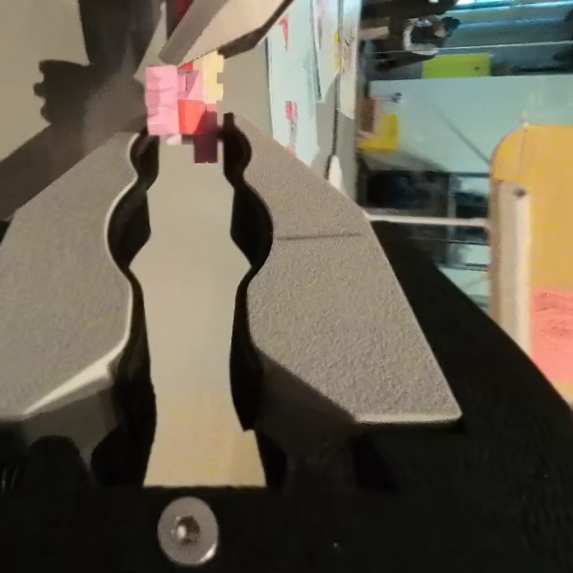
Check whether the distance from the camera to the spot at pixel <145, 338> is below 2 in. (yes/no)
=> no
the depth at the spot at pixel <539, 192>?
=> 20.8 in
Range to the spot at pixel <21, 379>?
=> 2.7 in
Where along the depth axis is the spot at pixel <304, 240>, counting from the camera?
=> 3.7 in
camera-to-spot at pixel <368, 389> minus camera-to-spot at pixel <34, 535>?
=> 0.8 in
How far into the scene is the spot at pixel <408, 5>, counting from the camera?
=> 136.1 in
